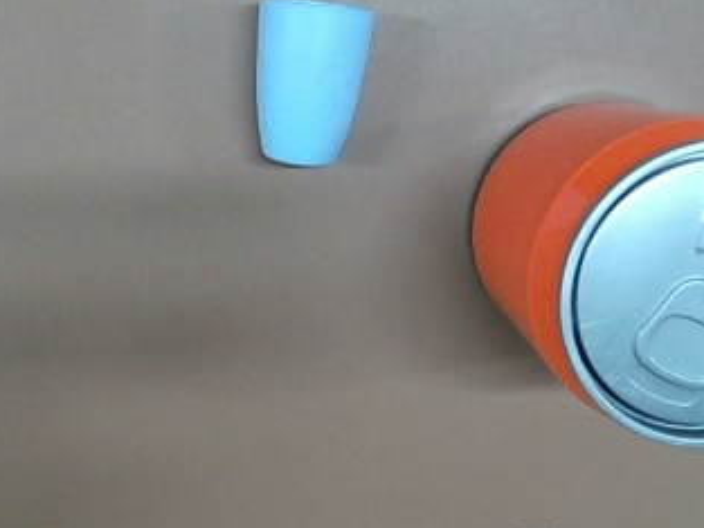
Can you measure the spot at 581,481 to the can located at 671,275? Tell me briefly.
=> roughly 0.295 m
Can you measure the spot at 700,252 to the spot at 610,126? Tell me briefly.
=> roughly 0.094 m
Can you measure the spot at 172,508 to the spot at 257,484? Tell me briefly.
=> roughly 0.071 m
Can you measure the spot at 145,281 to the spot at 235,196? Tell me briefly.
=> roughly 0.094 m
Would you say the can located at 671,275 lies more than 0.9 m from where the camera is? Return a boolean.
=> False
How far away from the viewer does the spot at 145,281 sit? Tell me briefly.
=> 0.648 m.
